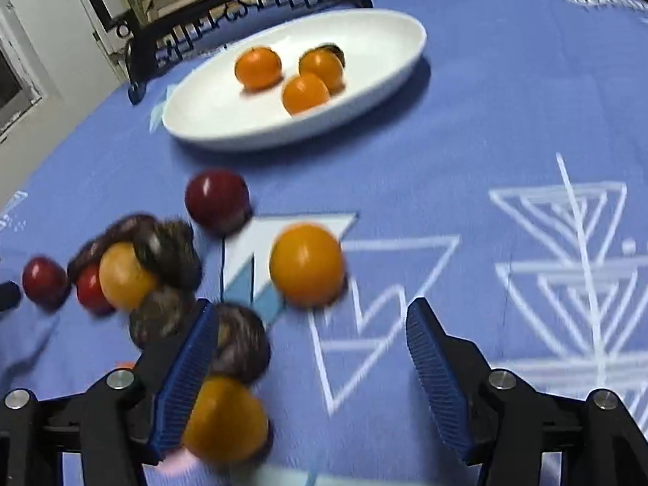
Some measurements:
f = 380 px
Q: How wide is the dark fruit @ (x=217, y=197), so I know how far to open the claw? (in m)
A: 0.039 meters
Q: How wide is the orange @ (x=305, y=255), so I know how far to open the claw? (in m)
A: 0.034 meters
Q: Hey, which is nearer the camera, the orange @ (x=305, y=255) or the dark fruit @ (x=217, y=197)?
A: The orange
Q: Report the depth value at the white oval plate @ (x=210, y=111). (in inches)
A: 14.3 inches
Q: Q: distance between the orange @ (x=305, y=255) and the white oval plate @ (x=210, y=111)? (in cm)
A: 25.1 centimeters
